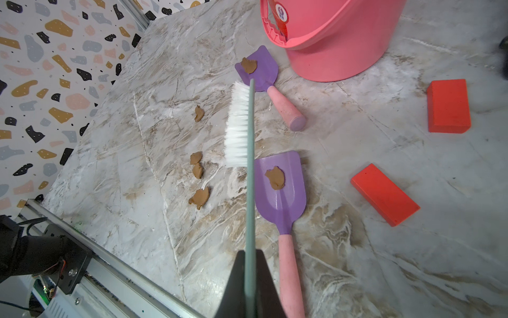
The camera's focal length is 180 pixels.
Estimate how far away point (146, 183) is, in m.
0.365
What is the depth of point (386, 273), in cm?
18.0
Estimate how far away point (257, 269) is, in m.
0.079
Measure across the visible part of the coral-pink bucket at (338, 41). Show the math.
Real span ≈ 16.5 cm
Edge pixels: (270, 41), (389, 41)
Span in pixels = 389 − 270 = 119 px
